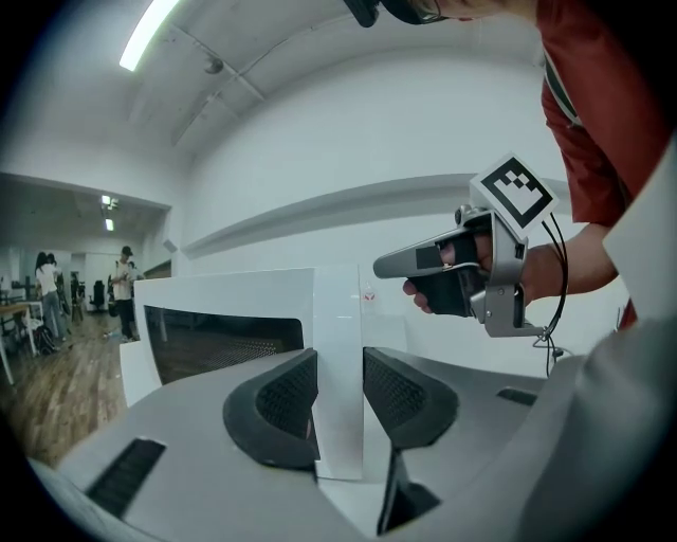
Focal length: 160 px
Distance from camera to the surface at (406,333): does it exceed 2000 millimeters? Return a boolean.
false
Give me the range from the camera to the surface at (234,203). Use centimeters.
120.4 centimeters
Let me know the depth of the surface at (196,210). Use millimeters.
1516 millimeters
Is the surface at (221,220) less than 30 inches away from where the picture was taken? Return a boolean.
false
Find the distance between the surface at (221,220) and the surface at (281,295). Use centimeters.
164.4 centimeters
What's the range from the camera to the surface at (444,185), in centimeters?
77.1 centimeters
